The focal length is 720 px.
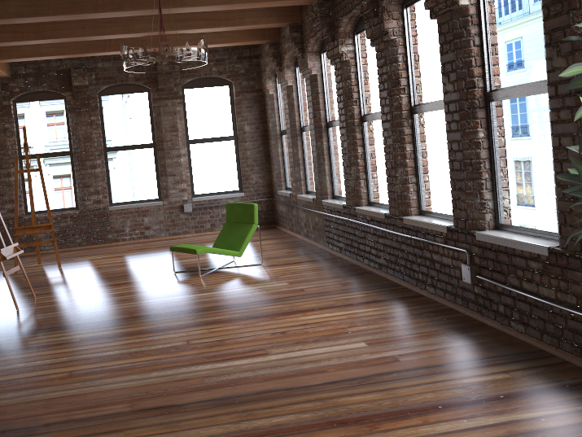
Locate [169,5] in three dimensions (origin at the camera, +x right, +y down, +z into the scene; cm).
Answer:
(-135, -238, 789)

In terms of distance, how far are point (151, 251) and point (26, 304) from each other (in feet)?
11.8

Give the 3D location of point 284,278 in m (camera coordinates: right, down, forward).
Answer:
(-0.08, 0.67, 8.10)

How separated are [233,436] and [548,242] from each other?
2446 millimetres

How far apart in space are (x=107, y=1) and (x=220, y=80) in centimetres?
535

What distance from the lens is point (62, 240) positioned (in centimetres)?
1248

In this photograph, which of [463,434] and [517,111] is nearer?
[463,434]

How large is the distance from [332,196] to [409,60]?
3.31m

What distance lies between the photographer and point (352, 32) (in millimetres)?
8253

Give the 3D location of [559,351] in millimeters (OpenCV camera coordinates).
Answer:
(1678, 832, 4678)

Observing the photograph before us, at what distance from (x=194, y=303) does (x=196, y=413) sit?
307cm

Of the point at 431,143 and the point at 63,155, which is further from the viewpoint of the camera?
the point at 63,155

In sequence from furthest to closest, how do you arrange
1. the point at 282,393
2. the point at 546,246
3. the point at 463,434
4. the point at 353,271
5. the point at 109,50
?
the point at 109,50, the point at 353,271, the point at 546,246, the point at 282,393, the point at 463,434

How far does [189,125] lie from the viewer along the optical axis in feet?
42.7

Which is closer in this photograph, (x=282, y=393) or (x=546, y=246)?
(x=282, y=393)

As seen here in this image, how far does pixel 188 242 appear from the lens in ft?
40.0

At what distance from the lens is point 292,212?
38.8 ft

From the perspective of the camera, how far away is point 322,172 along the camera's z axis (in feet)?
32.5

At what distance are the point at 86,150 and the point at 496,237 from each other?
29.1 ft

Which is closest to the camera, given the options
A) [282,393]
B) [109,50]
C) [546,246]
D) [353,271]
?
[282,393]

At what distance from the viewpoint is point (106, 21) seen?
9147 mm

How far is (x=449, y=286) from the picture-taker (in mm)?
6182

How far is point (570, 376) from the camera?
4.31m
